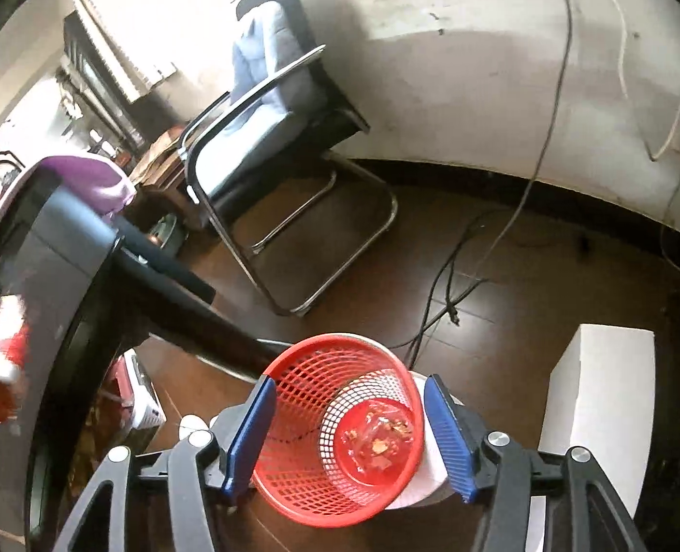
[request] Say whether the white box at (597, 411) sits closer to the lens than the basket at (344, 431) does. (Y/N)
[reply] Y
[request] Depth check: which is nearer the camera, the spot at pixel (296, 89) or the spot at pixel (474, 343)?
[reply] spot at pixel (296, 89)
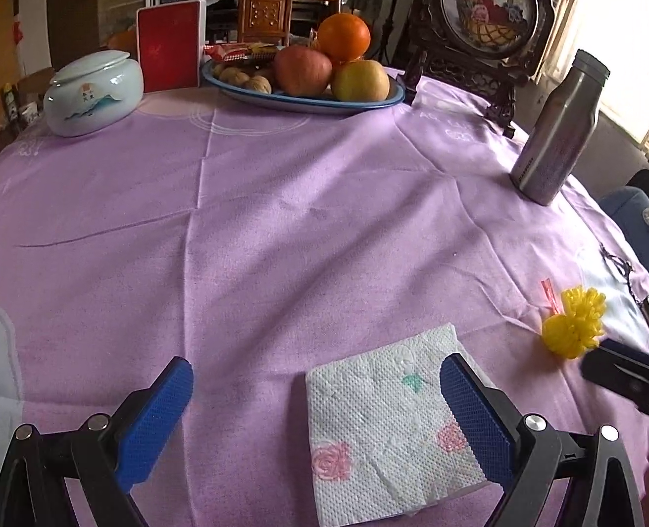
[request] Say whether the steel bottle at (559, 129) sits closer to the lens than the white paper napkin at (386, 426) does. (Y/N)
[reply] N
[request] Depth check: which is nearer the camera, the red box at (171, 45) or the white lidded jar at (91, 92)?
[reply] white lidded jar
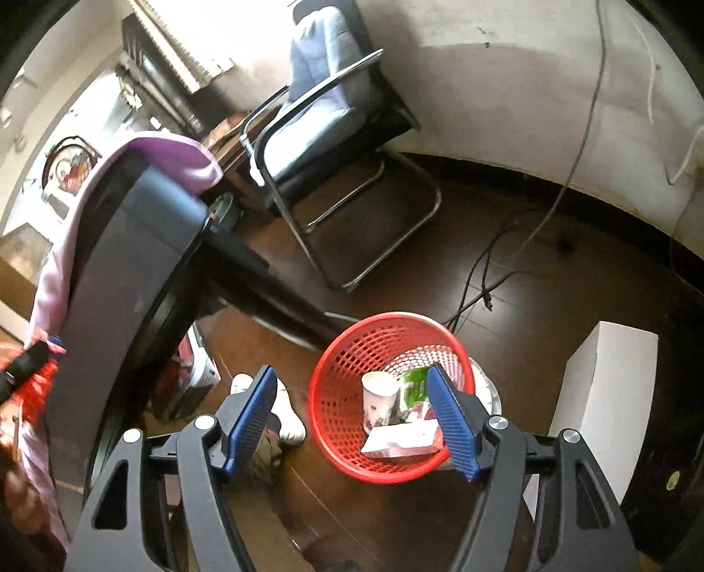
[request] Say whether the spot at pixel (282, 236) sits closer to the lens than the box at (402, 438) does. (Y/N)
[reply] N
[request] Depth check: which is nearer the camera, the bin at (352, 453) or the red basket at (347, 365)?
[reply] bin
